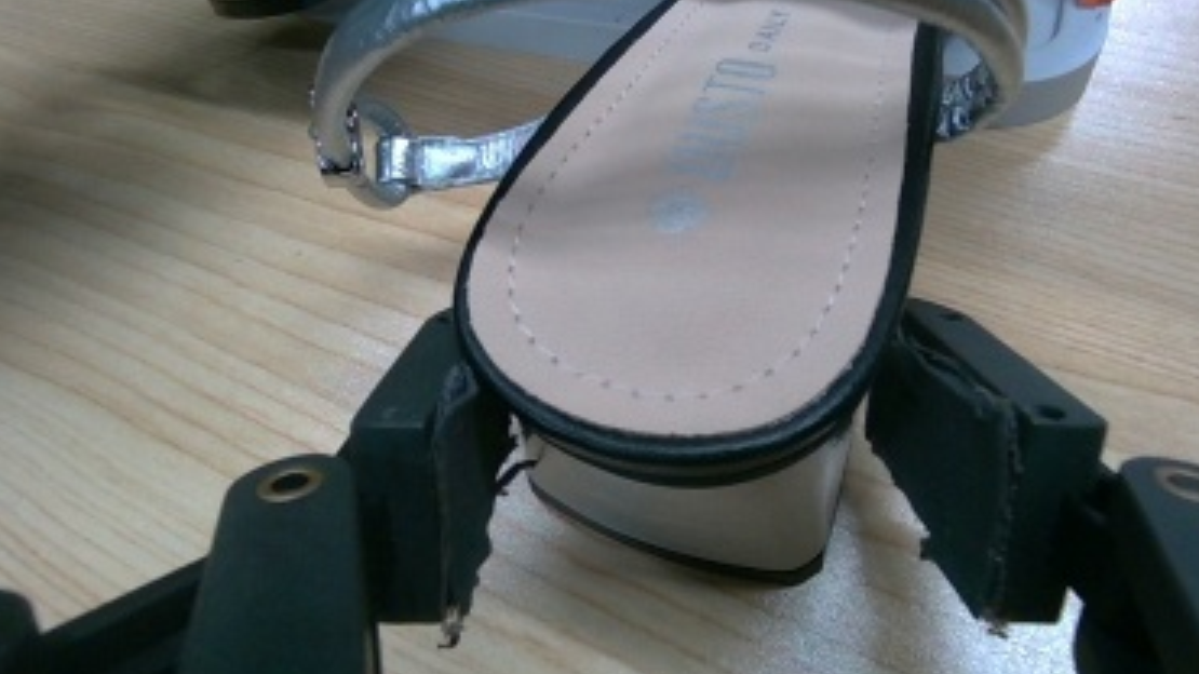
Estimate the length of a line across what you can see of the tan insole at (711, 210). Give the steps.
Actual size ≈ 4.2 cm
Opposite edges: (521, 179), (891, 241)
Size in pixels = √((891 - 521)² + (241 - 179)²) = 375 px
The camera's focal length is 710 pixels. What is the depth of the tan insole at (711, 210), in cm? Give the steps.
Depth = focal length × actual size / size in pixels = 710 × 4.2 / 375 = 8.0 cm
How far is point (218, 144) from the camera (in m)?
0.194
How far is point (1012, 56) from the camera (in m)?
0.070
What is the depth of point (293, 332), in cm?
15.1
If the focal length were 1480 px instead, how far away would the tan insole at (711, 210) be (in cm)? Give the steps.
Depth = focal length × actual size / size in pixels = 1480 × 4.2 / 375 = 16.6 cm
